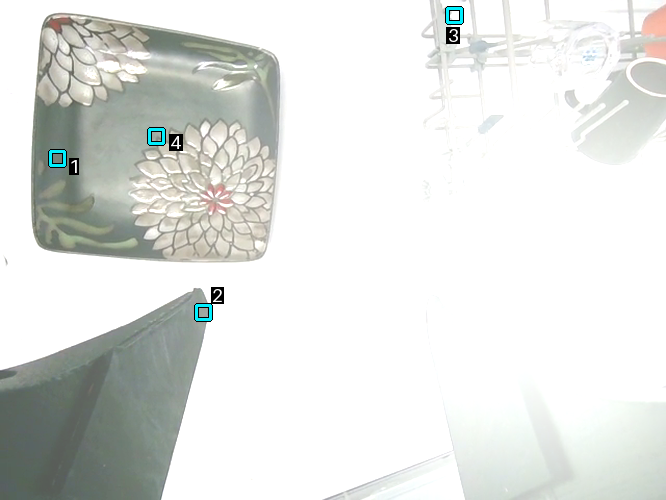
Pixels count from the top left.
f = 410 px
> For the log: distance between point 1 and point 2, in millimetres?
272 millimetres.
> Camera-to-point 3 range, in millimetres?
427 millimetres.
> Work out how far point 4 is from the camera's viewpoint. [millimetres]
357 millimetres.
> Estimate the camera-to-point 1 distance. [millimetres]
329 millimetres.
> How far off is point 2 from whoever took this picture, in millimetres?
148 millimetres.
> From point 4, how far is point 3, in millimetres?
329 millimetres.
